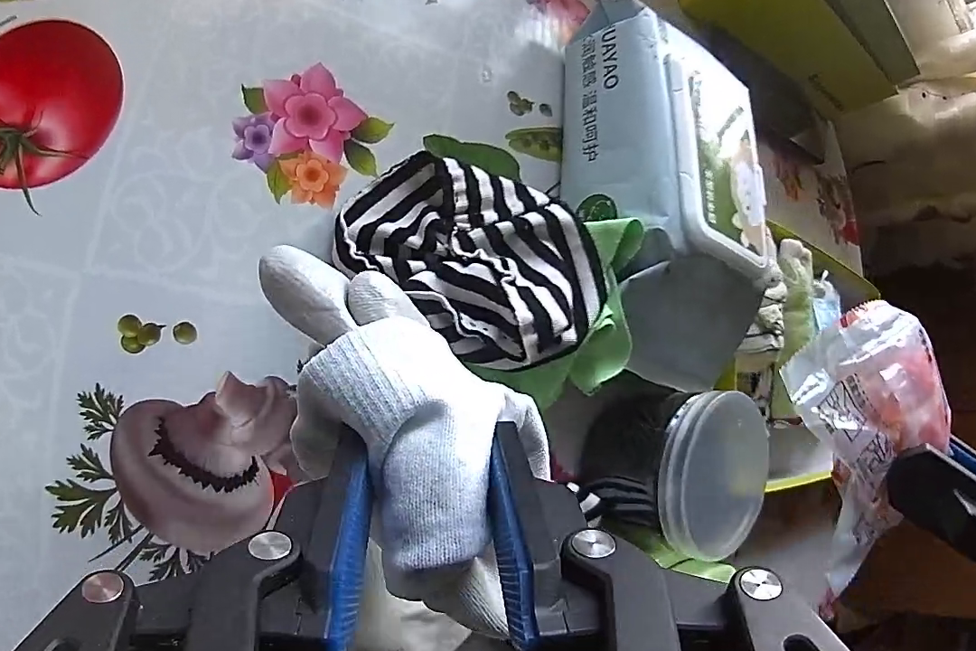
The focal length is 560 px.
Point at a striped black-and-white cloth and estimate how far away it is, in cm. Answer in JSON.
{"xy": [495, 259], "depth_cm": 18.7}
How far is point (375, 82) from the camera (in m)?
0.212
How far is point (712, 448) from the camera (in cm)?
18.9
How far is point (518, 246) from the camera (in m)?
0.194
